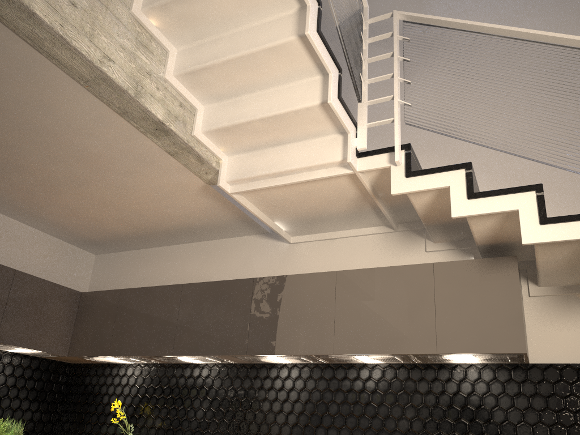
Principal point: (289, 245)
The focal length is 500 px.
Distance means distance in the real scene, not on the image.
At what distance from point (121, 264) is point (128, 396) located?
121 centimetres

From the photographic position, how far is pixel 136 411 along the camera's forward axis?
3894mm

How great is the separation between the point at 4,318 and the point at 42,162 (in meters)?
1.19

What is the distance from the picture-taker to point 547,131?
2.29m

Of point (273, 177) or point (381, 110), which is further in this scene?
point (381, 110)

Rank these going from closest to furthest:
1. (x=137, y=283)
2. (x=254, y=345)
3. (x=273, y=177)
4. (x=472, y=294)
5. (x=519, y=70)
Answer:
(x=519, y=70) → (x=472, y=294) → (x=273, y=177) → (x=254, y=345) → (x=137, y=283)

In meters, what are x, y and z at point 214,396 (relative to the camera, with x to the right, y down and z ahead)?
(-0.55, 1.10, 3.64)

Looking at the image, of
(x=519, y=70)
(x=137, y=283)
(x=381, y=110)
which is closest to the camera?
(x=519, y=70)

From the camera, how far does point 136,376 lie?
4.01 m

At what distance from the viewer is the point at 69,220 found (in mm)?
3984

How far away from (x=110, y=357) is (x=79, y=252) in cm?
124

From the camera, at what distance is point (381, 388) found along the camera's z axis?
10.3ft

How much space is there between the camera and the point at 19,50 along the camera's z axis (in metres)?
2.17

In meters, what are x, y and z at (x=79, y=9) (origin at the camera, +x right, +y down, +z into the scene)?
(-0.91, -1.02, 2.16)

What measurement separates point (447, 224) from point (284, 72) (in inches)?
51.2

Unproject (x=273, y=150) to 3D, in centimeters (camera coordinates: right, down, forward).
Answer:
(-10, -56, 297)

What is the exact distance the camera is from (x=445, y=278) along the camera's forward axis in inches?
112

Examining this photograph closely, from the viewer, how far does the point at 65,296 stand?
399cm

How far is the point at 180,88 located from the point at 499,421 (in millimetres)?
2545

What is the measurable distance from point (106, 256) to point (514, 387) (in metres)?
3.57

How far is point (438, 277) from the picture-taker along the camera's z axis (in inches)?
113

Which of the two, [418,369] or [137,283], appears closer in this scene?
[418,369]

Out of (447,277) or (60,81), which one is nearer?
(60,81)
